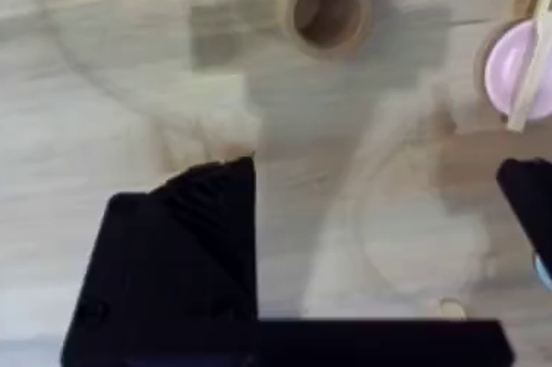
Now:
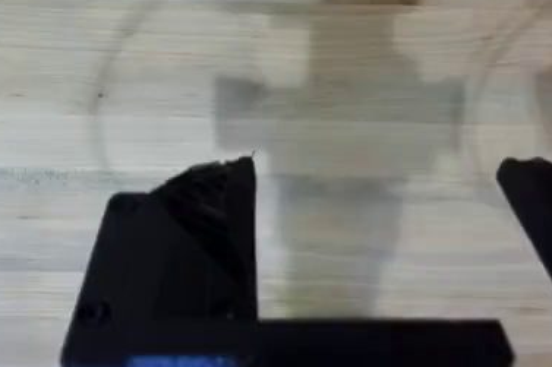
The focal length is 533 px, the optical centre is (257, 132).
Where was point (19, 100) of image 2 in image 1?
out of view
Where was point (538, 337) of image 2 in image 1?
out of view
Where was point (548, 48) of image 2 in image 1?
[379, 179]
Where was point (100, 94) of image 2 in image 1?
out of view
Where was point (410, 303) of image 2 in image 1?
out of view
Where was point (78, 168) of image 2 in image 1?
out of view
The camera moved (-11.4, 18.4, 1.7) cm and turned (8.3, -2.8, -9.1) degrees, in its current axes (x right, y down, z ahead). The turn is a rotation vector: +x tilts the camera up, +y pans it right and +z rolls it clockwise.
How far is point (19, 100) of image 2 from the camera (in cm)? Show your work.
Match in image 1: out of view, so can't triangulate
Depth: about 43.4 cm
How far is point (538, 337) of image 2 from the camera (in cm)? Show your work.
Match in image 1: out of view, so can't triangulate
Depth: about 45.7 cm
